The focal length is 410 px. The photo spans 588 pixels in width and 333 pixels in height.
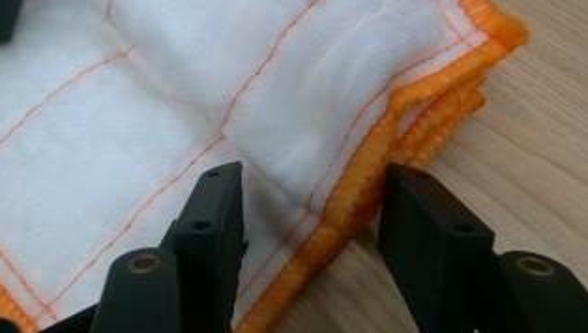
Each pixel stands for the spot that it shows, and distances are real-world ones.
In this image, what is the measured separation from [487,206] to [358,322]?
0.05m

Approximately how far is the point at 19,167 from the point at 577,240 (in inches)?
5.97

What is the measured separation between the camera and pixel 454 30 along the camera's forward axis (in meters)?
0.10

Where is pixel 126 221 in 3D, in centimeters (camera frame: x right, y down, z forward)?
(-4.0, 1.3, 9.6)

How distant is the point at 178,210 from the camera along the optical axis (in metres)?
0.10

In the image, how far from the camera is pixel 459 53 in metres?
0.10

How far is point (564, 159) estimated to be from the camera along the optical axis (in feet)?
0.41

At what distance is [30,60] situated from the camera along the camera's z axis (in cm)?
12.1

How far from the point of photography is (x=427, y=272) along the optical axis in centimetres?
7.1

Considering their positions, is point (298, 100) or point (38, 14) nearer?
point (298, 100)

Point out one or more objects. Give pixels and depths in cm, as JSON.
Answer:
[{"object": "cloth", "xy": [158, 96], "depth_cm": 11.2}]

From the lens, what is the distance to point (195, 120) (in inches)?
4.21

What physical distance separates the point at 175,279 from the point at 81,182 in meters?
0.05

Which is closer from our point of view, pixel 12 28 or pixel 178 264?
pixel 178 264

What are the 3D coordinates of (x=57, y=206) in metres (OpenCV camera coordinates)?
(-0.059, 0.010, 0.097)

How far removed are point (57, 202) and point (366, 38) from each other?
3.29 inches

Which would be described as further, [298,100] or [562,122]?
[562,122]

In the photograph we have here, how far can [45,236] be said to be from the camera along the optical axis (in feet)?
0.31
